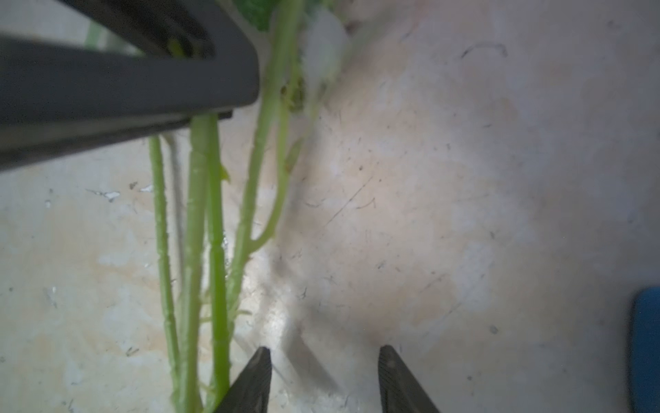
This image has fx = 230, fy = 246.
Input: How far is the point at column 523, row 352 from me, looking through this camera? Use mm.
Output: ~89 mm
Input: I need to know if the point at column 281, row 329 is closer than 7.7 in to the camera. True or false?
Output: True
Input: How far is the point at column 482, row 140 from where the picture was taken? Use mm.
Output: ~91 mm
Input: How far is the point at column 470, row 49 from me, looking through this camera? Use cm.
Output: ~9.2 cm
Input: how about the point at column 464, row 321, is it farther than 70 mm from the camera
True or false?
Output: True
